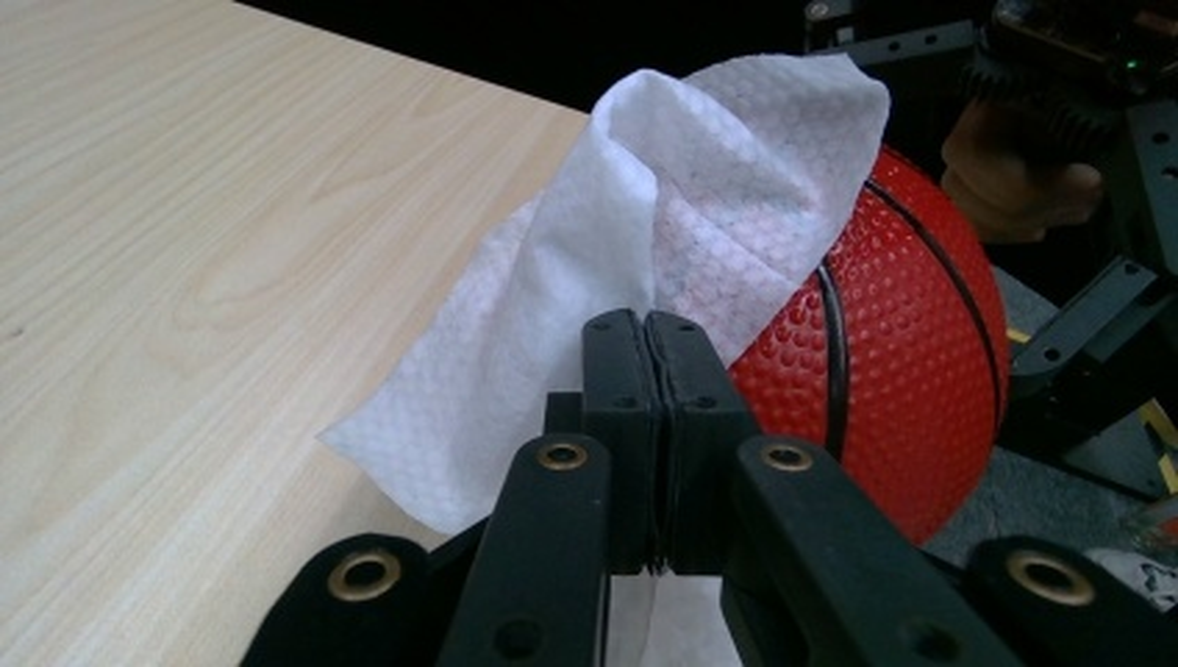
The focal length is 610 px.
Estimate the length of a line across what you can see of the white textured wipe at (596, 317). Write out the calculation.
Real size ~ 13.1 cm
Opposite edges: (426, 524), (810, 59)
Size in the image = sqrt((810 - 426)**2 + (524 - 59)**2) = 603 px
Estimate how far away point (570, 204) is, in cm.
11.9
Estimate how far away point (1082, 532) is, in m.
1.07
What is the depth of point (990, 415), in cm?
13.4
